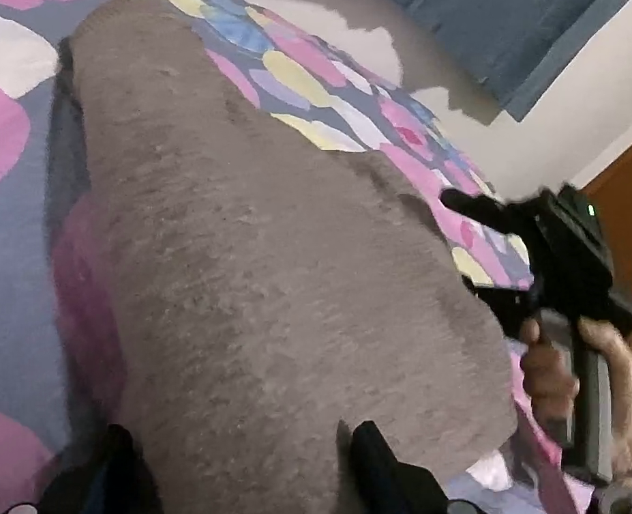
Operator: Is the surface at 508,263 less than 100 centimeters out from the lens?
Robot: Yes
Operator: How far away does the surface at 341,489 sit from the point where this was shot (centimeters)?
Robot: The camera is 8.6 centimeters from the surface at 341,489.
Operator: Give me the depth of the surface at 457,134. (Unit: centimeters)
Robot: The surface at 457,134 sits about 131.3 centimeters away.
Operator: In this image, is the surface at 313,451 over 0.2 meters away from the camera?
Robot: No
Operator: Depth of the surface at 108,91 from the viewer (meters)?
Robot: Maybe 0.153 meters.
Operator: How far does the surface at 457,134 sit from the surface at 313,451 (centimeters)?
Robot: Close to 139.8 centimeters.
